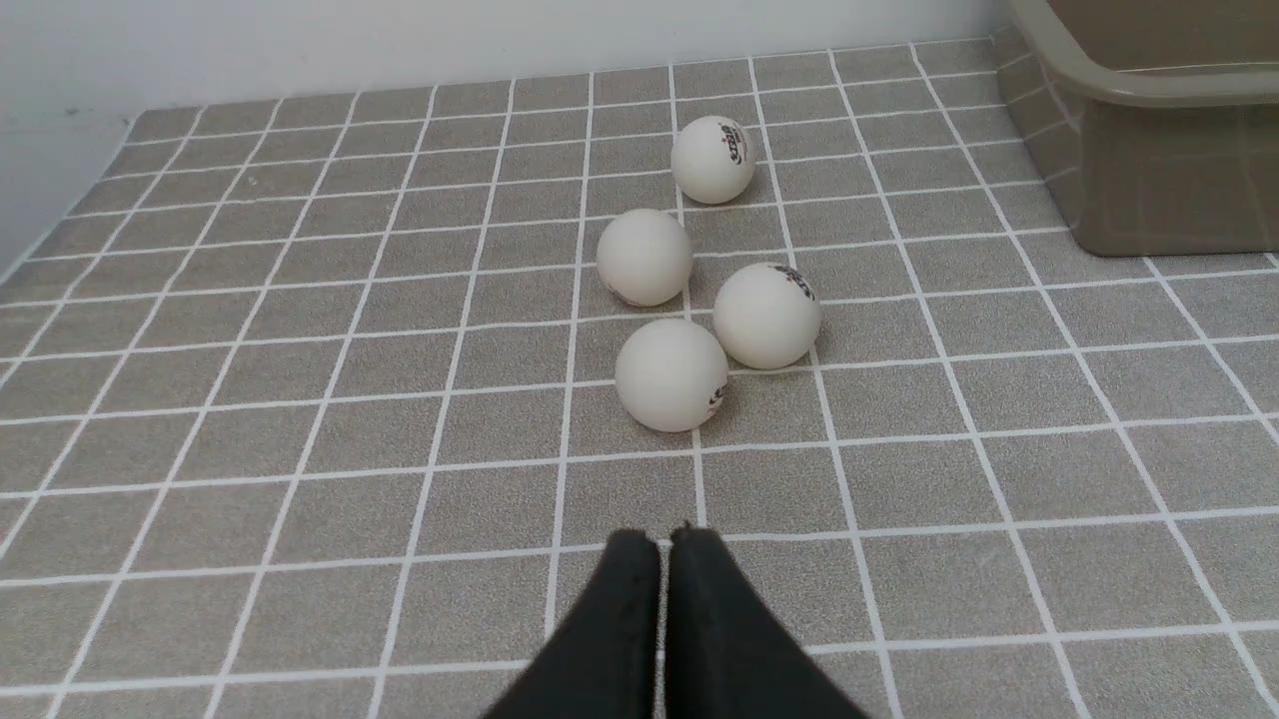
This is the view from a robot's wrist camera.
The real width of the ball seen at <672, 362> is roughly 3.9 centimeters.
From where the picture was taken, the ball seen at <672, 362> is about 29.9 centimeters away.
